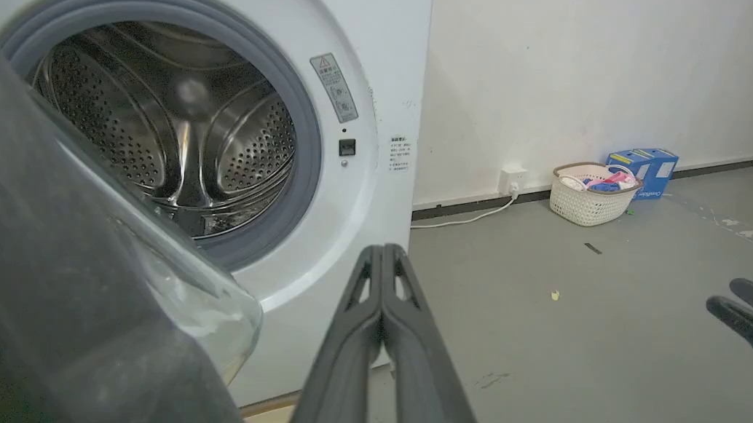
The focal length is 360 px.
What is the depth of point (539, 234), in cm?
121.2
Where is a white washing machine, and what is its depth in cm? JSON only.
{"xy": [235, 84], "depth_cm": 69.1}
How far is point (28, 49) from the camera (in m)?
0.296
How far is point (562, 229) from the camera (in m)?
1.243
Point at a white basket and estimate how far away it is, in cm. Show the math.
Location: (590, 207)
Edge pixels: (551, 190), (632, 198)
Apparent size = √((632 - 551)² + (198 - 190)²) = 81 px
True size ≈ 28.3 cm
Depth = focal length × true size / apparent size = 360 × 28.3 / 81 = 125.8 cm
